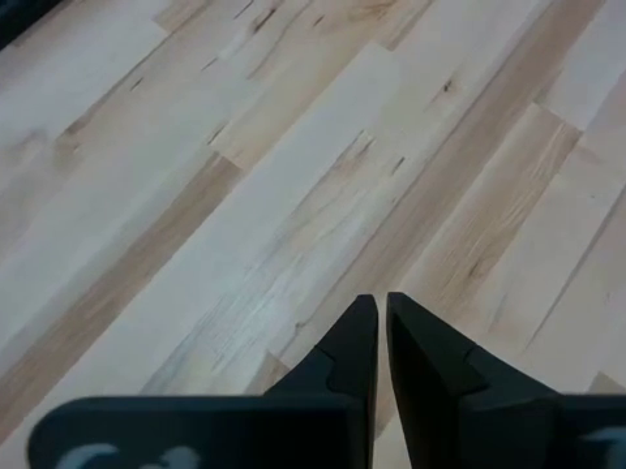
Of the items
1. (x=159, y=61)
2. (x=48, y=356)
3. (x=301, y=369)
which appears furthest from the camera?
(x=159, y=61)

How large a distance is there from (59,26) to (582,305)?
0.450 m

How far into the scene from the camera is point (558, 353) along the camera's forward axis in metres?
0.254

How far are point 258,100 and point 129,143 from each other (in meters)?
0.100

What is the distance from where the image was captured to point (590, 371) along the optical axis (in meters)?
0.249

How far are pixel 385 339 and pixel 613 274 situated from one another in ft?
0.832

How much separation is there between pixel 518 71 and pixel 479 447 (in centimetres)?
34.2

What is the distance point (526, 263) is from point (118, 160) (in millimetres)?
297

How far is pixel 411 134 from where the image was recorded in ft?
1.012

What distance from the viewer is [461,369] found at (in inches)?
2.52

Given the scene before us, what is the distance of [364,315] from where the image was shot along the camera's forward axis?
8.9cm

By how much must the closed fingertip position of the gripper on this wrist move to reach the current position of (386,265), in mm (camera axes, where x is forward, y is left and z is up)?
(171, -32, 0)

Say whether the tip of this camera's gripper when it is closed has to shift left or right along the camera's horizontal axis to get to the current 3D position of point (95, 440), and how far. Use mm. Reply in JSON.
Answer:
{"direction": "left", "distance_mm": 36}

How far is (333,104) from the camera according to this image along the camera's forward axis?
0.320 metres

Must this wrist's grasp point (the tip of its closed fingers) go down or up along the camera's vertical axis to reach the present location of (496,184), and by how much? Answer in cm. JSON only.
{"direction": "up", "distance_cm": 5.6}

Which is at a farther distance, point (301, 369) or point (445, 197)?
point (445, 197)

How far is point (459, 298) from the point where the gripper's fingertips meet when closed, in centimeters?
18.0

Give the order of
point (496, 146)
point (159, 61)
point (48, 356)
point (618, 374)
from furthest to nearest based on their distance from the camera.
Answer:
1. point (159, 61)
2. point (496, 146)
3. point (48, 356)
4. point (618, 374)

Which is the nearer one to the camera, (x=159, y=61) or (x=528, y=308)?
(x=528, y=308)

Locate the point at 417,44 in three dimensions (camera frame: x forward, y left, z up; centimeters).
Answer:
(33.3, -8.4, 15.2)

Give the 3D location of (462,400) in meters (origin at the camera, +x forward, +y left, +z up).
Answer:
(0.056, -0.020, -0.023)

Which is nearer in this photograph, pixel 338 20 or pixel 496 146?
pixel 496 146

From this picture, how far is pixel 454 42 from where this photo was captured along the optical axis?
331 mm

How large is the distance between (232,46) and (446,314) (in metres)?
0.263

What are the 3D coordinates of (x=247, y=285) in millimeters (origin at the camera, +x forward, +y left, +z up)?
(281, 43, -34)

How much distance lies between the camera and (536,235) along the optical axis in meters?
0.278

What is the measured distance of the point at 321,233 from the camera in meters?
0.289
